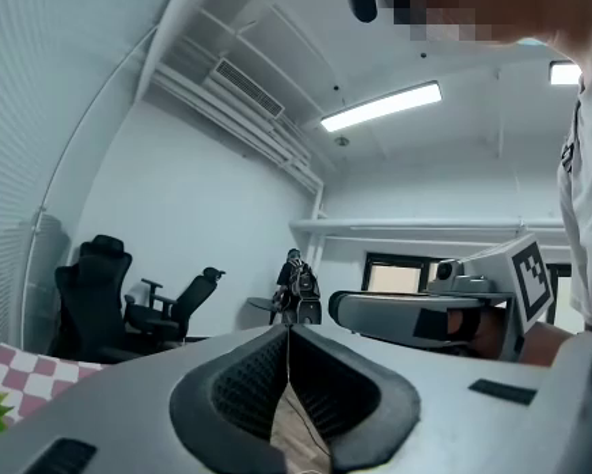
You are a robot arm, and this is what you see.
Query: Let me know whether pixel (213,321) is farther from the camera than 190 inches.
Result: No
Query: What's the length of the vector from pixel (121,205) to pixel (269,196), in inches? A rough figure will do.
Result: Looks like 84 inches.
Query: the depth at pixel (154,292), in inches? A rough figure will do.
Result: Roughly 79 inches.
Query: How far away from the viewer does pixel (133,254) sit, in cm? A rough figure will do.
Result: 188 centimetres.
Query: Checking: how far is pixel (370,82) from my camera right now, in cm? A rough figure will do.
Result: Its depth is about 204 centimetres.
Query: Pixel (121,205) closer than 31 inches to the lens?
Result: No
